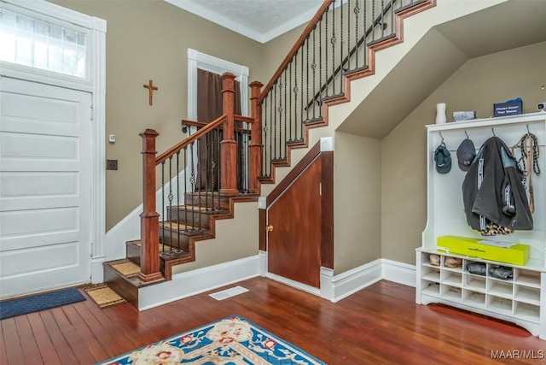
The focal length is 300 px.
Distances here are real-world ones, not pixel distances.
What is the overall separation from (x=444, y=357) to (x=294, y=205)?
182cm

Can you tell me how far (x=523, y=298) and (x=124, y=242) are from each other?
397 centimetres

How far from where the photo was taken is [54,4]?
3.18 metres

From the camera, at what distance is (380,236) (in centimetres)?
369

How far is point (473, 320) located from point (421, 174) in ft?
4.90

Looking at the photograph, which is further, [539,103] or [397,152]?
[397,152]

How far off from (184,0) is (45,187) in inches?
115

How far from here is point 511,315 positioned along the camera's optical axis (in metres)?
2.41

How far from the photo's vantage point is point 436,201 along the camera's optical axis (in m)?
3.17

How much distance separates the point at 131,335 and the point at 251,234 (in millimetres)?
1669

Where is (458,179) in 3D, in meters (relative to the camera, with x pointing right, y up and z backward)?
(1.86, 0.03, -3.05)

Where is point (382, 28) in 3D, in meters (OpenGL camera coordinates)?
(0.93, 1.31, -2.58)

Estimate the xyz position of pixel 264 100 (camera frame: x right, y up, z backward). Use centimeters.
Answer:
(-11, 105, -388)

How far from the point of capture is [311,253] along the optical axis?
316cm

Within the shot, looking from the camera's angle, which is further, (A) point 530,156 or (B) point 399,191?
(B) point 399,191

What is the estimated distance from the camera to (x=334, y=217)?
302 cm

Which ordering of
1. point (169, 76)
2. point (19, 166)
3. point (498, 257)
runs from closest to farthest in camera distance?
point (498, 257) < point (19, 166) < point (169, 76)

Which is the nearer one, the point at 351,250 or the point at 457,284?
the point at 457,284

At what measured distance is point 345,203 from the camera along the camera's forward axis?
3162mm

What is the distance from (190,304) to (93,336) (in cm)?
81

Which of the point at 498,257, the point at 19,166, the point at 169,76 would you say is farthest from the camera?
the point at 169,76

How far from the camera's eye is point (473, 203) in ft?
8.96

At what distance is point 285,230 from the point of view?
3.41 meters
